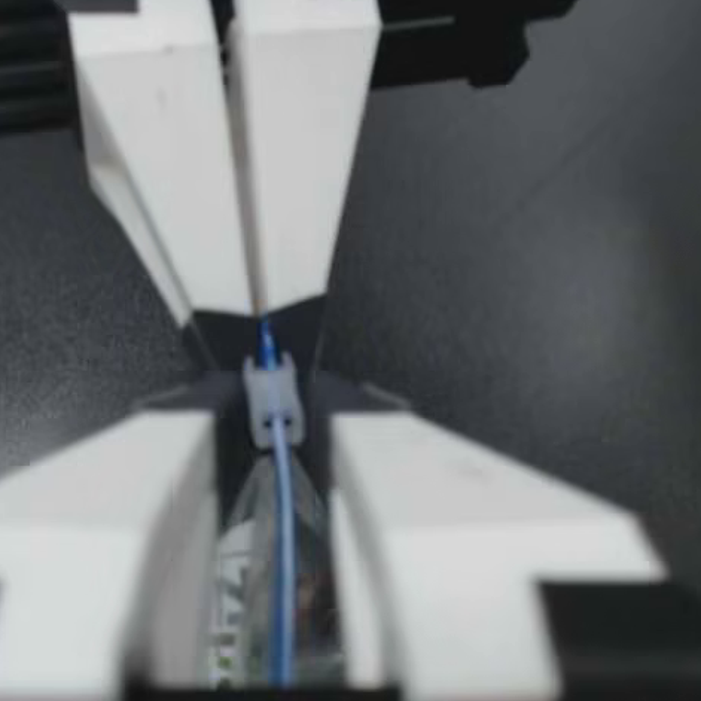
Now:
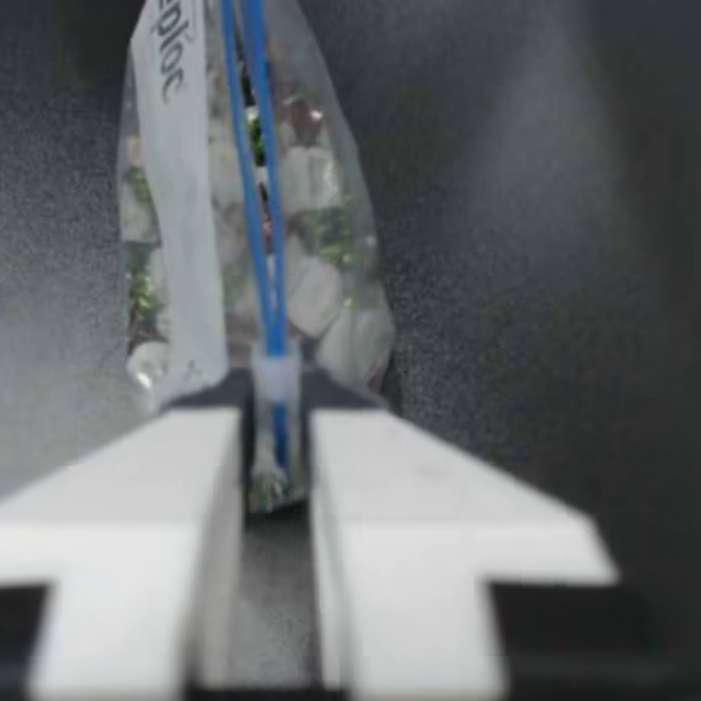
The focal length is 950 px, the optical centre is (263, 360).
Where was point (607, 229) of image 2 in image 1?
out of view
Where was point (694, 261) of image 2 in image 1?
out of view
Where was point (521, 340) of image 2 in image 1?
out of view
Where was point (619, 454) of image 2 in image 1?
out of view
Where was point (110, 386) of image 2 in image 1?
out of view
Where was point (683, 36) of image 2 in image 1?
out of view
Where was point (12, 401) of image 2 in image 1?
out of view
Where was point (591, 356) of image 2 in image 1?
out of view
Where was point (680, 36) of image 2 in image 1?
out of view
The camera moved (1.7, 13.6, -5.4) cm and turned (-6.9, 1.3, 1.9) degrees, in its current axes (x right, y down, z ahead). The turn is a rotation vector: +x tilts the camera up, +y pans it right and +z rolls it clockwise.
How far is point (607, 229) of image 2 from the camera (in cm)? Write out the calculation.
In image 1: out of view, so can't triangulate
Estimated depth ≈ 32.4 cm
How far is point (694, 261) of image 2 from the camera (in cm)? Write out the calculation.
In image 1: out of view, so can't triangulate
Estimated depth ≈ 32.0 cm
